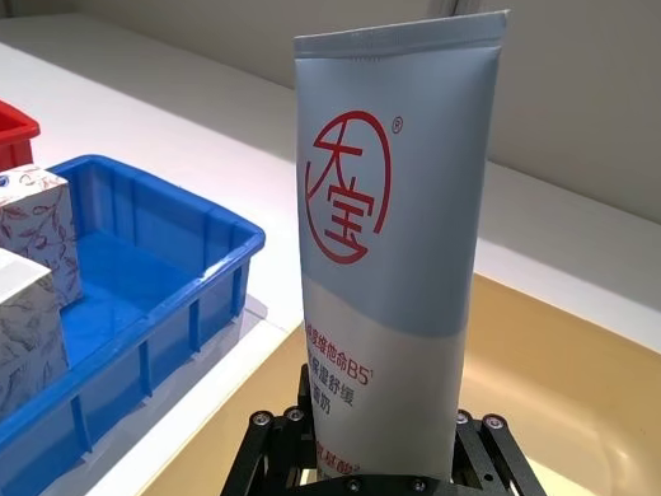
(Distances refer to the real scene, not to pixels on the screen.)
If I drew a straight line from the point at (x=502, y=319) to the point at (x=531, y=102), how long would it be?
42.6 cm
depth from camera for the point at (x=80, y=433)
I'd estimate 27.0 cm.
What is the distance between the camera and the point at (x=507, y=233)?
The depth is 58.5 cm.
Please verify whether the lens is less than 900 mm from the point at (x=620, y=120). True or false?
true
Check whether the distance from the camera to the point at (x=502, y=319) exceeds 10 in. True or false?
true
